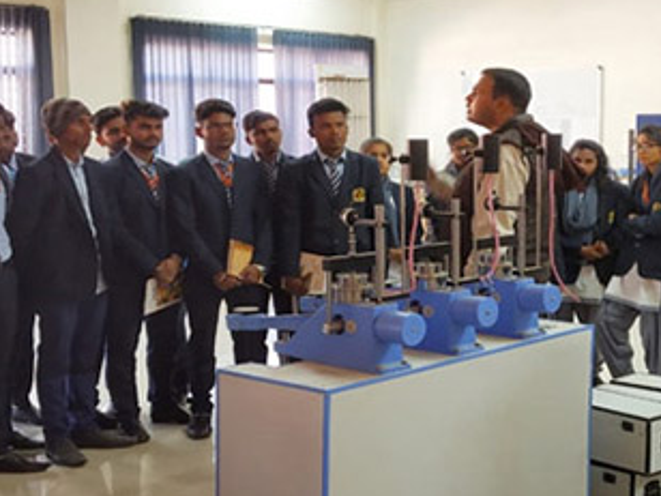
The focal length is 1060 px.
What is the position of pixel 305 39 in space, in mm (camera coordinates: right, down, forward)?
(-249, -2125, 10858)

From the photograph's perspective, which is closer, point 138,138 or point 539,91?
point 138,138

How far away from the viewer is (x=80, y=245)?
13.6 feet

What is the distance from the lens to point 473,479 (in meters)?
2.94

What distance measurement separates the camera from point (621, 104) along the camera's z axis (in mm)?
10255

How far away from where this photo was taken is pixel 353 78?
1154cm

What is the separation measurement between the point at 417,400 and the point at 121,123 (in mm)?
2590

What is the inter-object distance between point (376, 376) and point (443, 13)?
926cm

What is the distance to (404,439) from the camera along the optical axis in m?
2.74

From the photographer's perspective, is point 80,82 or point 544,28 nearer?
point 80,82

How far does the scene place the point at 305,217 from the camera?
14.6 ft

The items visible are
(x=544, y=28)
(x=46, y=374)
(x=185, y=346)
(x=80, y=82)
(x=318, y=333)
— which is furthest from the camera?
(x=544, y=28)

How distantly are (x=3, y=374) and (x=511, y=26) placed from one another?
798cm

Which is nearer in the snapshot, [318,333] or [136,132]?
[318,333]

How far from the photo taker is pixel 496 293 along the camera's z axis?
315 cm

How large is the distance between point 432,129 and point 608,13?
7.64ft

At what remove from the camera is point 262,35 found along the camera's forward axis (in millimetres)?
10567

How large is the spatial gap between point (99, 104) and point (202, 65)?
131 cm

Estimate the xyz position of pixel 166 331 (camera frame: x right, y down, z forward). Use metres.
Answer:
(-0.73, 0.38, 4.78)

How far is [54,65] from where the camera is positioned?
855 cm

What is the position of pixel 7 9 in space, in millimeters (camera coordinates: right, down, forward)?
(-2455, -1813, 8170)

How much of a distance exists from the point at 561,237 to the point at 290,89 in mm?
6458

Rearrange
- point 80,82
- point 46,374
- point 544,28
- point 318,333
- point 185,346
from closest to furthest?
point 318,333
point 46,374
point 185,346
point 80,82
point 544,28
